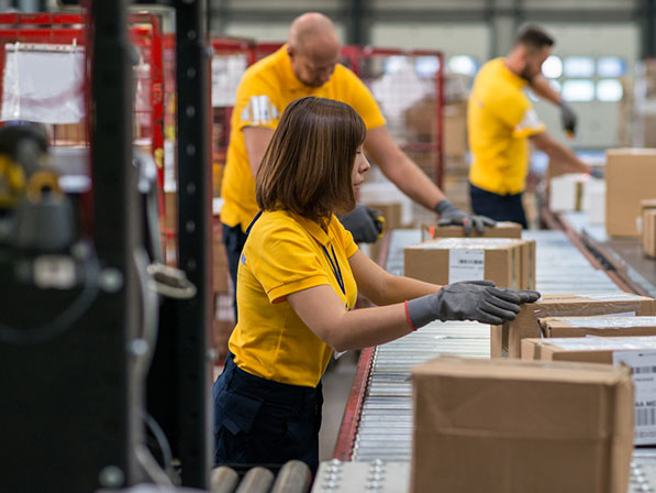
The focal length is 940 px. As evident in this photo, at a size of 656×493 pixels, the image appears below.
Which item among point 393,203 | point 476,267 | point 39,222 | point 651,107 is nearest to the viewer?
point 39,222

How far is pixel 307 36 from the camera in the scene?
3.74 metres

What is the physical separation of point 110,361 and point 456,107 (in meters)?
10.6

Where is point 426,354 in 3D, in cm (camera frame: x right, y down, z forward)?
(30, 33, 285)

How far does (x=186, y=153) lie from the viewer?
161cm

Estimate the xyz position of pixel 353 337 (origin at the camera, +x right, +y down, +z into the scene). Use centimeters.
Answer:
(6, 21, 222)

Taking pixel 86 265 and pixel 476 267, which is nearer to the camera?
pixel 86 265

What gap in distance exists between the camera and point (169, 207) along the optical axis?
5.87 metres

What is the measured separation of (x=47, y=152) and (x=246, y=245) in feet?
3.44

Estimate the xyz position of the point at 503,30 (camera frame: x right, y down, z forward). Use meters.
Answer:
(3.47, -4.26, 18.57)

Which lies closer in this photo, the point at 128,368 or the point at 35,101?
the point at 128,368

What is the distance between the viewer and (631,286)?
3.79 m

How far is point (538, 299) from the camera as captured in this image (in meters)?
2.38

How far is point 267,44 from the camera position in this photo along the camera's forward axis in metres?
6.65

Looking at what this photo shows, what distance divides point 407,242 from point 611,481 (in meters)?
4.01

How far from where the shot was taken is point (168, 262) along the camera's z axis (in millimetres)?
5922

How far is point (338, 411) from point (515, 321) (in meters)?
3.26

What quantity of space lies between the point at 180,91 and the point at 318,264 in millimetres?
768

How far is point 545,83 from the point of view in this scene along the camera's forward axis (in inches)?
260

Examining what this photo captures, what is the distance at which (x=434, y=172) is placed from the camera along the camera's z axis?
331 inches

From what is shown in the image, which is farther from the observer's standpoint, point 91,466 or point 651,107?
point 651,107

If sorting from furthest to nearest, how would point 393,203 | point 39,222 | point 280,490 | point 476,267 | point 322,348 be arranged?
1. point 393,203
2. point 476,267
3. point 322,348
4. point 280,490
5. point 39,222

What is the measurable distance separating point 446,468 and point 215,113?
547 cm
